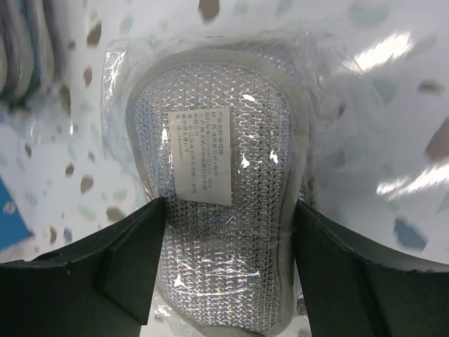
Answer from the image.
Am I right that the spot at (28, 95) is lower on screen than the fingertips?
no

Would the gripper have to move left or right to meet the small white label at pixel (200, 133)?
left

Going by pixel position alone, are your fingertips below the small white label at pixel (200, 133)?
yes

